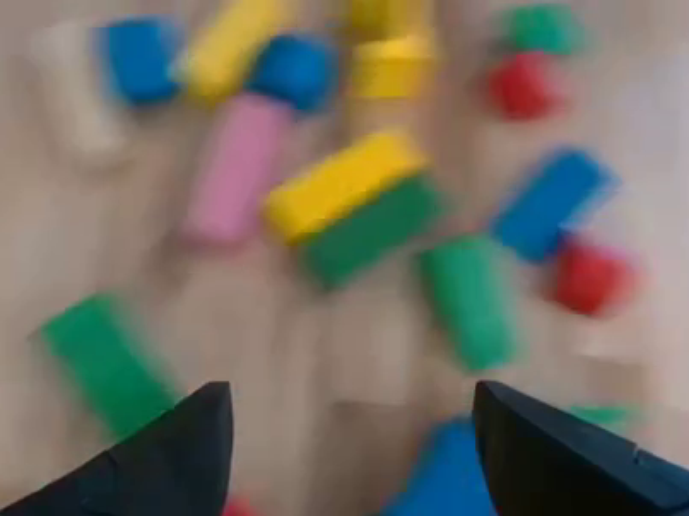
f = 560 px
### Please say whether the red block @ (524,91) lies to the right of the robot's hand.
Yes

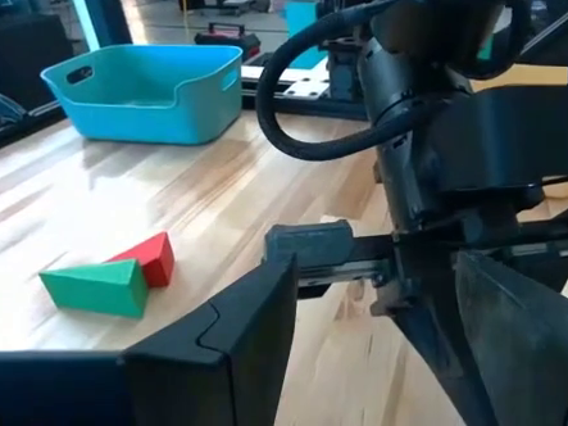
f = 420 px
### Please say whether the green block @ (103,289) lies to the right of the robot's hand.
No

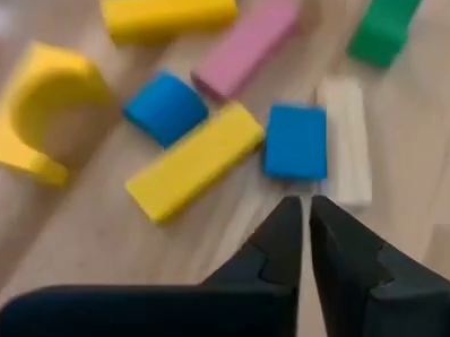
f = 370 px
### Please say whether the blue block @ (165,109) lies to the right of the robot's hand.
No

